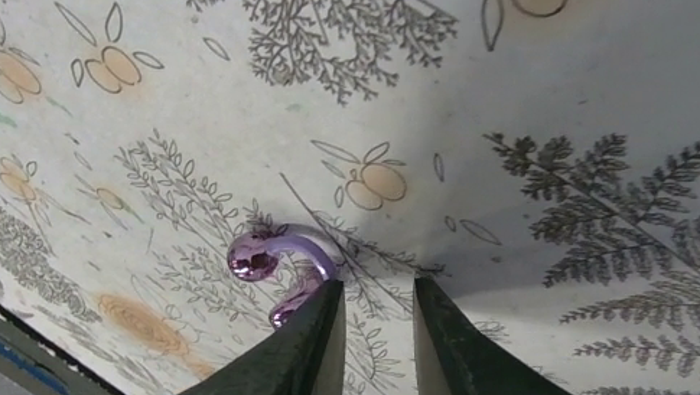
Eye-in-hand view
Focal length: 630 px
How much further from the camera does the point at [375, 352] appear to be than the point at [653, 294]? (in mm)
67 millimetres
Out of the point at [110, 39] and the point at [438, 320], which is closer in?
the point at [438, 320]
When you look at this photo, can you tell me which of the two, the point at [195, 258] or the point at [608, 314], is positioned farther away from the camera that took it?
the point at [195, 258]
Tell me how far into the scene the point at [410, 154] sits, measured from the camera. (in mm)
117 millimetres
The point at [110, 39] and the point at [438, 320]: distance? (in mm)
86 millimetres
